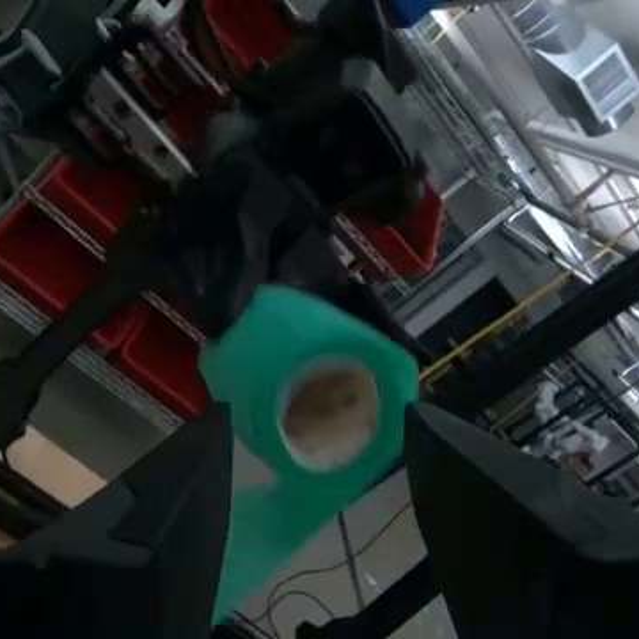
end effector tip to the open core located at <325, 405> distance:
6 centimetres
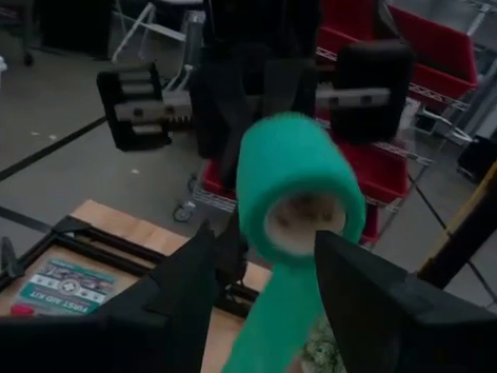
end effector tip to the coil located at <299, 194> distance:
2 centimetres
